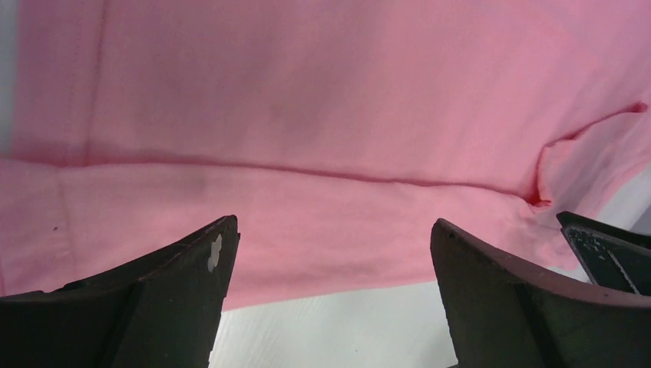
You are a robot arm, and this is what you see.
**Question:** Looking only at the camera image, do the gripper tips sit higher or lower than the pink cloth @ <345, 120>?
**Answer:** Lower

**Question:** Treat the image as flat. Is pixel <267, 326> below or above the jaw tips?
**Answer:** Below

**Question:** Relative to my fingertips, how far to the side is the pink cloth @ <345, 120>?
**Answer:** 0.8 cm right

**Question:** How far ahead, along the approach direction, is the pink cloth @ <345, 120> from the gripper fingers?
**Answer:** Approximately 6.4 cm

